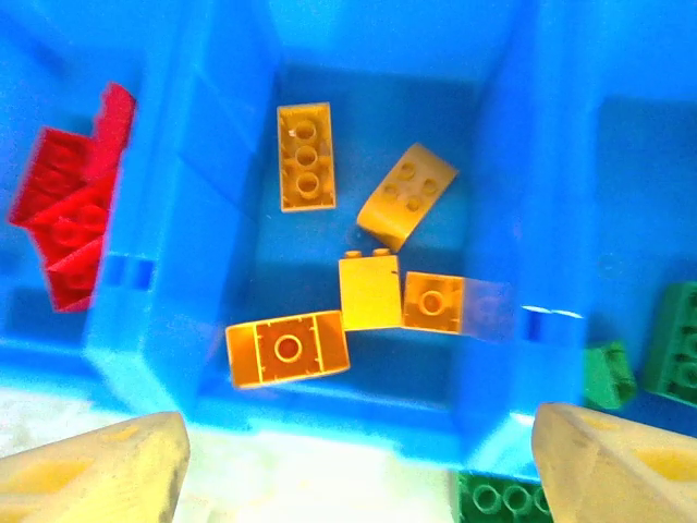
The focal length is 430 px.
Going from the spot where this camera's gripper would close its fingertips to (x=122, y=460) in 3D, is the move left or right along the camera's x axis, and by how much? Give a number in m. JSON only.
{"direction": "left", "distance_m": 0.040}

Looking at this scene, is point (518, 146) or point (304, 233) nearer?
point (518, 146)

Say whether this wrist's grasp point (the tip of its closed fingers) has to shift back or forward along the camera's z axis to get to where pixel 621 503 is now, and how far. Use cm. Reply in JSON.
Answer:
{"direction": "back", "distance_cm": 2.9}

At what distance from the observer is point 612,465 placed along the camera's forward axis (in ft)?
0.21

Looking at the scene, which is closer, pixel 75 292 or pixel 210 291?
pixel 210 291

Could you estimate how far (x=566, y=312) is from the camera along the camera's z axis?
14.8cm

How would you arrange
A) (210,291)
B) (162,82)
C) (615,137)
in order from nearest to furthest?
(162,82)
(210,291)
(615,137)

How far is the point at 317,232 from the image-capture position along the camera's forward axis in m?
0.27

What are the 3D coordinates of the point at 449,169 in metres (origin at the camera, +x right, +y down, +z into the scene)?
(0.059, -0.056, 0.256)

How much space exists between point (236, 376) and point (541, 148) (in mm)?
174

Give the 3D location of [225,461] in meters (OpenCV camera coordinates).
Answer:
(-0.075, 0.119, 0.251)

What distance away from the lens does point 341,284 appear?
0.745ft

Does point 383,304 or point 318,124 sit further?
point 318,124

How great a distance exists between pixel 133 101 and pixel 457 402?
0.26 m

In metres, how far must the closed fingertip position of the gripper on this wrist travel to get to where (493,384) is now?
0.09

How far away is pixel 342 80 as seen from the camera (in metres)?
0.28

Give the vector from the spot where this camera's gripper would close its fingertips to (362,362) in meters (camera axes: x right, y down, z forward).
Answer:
(0.005, 0.023, 0.160)

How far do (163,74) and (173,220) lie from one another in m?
0.06

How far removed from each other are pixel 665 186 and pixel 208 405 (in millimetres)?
293

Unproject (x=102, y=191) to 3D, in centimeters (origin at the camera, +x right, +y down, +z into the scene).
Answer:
(-14.3, -4.1, 24.2)

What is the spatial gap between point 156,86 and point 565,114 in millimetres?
161

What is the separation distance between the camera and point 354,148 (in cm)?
27.2

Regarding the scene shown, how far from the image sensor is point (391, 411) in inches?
8.34

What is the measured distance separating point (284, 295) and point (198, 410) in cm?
8.3

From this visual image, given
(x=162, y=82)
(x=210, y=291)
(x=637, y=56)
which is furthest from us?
(x=637, y=56)

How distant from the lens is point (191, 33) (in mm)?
173

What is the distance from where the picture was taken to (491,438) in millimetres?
162
